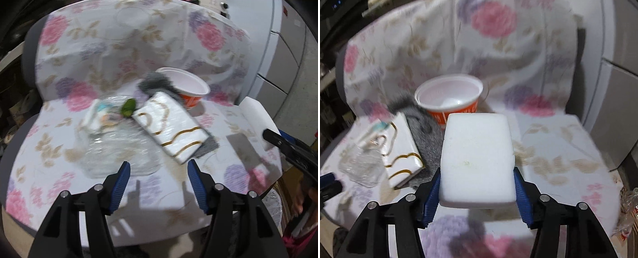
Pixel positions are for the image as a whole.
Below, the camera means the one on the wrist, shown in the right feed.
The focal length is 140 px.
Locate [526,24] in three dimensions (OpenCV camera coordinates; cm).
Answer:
(11.0, -24.2, 24.0)

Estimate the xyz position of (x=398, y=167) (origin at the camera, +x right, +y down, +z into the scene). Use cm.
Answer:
(-12.4, 5.8, 18.3)

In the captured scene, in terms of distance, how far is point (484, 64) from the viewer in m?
0.30

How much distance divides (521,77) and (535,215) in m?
0.31

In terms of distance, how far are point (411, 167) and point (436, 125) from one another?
0.322 feet

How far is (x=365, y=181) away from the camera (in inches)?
7.09

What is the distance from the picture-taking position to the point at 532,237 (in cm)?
11.5

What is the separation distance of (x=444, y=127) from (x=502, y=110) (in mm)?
157

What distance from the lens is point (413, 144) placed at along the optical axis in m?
0.20

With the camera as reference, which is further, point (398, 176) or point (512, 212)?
point (398, 176)

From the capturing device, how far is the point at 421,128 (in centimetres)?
22.7

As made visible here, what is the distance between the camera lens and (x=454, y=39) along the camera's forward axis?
0.28m

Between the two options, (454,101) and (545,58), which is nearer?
(545,58)

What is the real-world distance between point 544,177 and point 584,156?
9.4 centimetres

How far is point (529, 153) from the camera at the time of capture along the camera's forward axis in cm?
22.1

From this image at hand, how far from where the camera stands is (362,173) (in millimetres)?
194

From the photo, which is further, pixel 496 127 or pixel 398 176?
pixel 398 176
